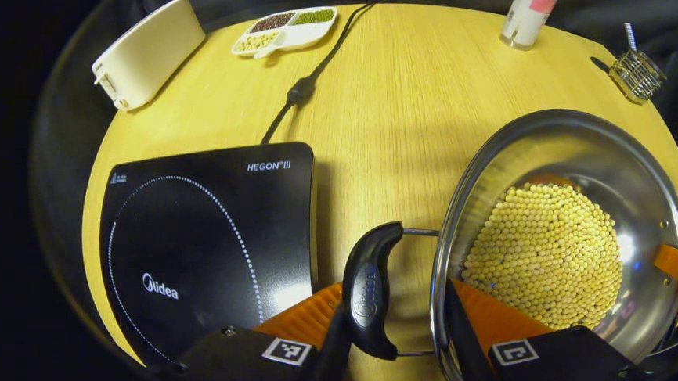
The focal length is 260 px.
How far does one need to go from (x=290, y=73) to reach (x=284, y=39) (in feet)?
0.263

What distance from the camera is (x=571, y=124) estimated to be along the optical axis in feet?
0.362

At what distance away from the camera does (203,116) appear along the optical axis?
0.263m

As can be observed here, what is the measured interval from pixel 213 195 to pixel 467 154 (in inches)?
8.28

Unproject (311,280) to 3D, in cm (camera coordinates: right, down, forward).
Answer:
(-1.8, 5.8, 13.5)

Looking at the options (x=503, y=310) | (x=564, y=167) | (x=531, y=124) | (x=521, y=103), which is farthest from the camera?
(x=521, y=103)

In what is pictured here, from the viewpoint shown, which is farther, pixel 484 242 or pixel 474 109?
pixel 474 109

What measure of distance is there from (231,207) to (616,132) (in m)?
0.296

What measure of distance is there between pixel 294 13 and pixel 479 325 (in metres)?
0.485

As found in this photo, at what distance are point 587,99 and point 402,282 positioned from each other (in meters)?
0.364

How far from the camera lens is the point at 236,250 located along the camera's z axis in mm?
149

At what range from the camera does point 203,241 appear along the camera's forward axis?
0.156m

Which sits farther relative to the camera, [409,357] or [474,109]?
[474,109]

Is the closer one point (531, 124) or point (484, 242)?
point (531, 124)

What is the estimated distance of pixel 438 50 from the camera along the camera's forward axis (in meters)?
0.254

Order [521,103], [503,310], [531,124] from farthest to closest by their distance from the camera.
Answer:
[521,103], [531,124], [503,310]

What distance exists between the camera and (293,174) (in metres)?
0.161

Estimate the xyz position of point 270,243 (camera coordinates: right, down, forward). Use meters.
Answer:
(-0.043, 0.036, 0.146)

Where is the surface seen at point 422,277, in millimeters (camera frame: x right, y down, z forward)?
(58, 75, 169)

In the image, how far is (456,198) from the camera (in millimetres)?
114

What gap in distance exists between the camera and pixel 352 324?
103 mm

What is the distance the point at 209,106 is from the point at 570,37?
65.4 cm

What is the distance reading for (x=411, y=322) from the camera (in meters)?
0.158
